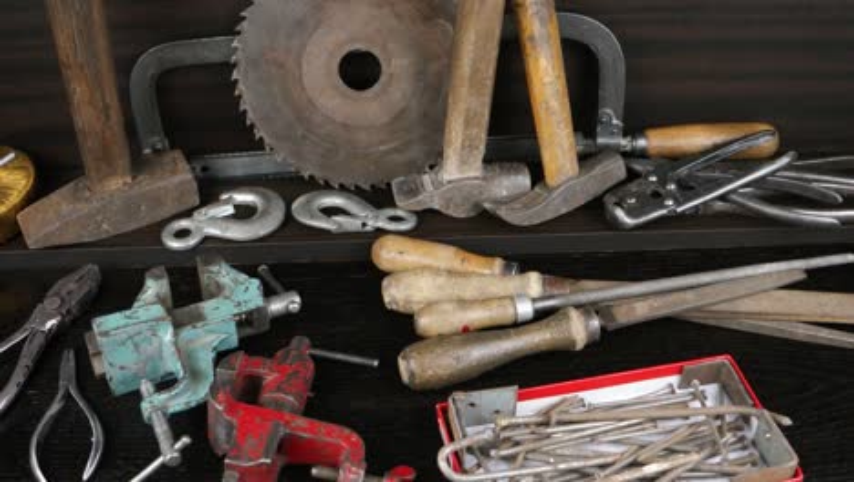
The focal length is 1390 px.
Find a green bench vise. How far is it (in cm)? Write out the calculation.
Pixel: (179, 338)
Opposite edges: (110, 387), (260, 283)
Size in the image = √((260 - 110)² + (387 - 283)²) = 183 px
Real size ≈ 11.1 cm
Distance from the camera = focal length × real size / size in the image = 1390 × 11.1 / 183 = 84.3 cm
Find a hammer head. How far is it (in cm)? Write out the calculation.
Pixel: (112, 205)
Opposite edges: (22, 232), (194, 178)
Size in the image = √((194 - 22)² + (232 - 178)²) = 180 px
Real size ≈ 12.1 cm
Distance from the camera = focal length × real size / size in the image = 1390 × 12.1 / 180 = 93.4 cm
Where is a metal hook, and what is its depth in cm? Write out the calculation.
Pixel: (353, 214)
Opposite edges: (292, 207), (416, 223)
Size in the image = √((416 - 292)² + (223 - 207)²) = 125 px
Real size ≈ 8.6 cm
Distance from the camera = focal length × real size / size in the image = 1390 × 8.6 / 125 = 95.6 cm
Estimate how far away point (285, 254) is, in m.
0.946
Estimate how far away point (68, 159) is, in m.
1.023
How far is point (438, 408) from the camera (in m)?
0.820
